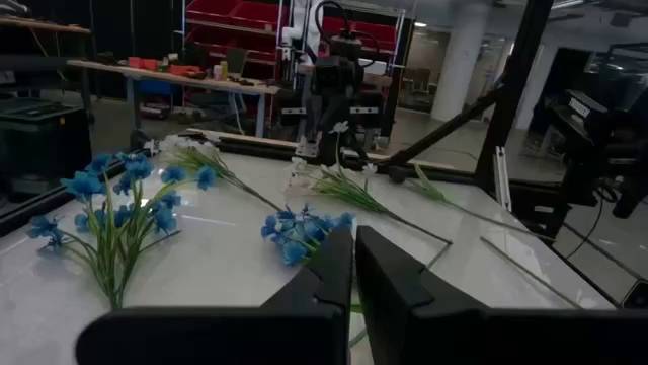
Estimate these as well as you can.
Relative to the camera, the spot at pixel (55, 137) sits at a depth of 205.0 cm.
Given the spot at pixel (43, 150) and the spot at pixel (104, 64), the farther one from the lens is the spot at pixel (104, 64).
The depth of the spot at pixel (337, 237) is 9.4 cm.
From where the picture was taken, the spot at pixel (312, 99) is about 55.9 cm away.
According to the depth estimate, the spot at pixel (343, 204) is 57.4 cm from the camera.
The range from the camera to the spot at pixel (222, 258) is 38.3 cm.
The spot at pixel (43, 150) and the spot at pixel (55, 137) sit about 10.5 cm from each other.
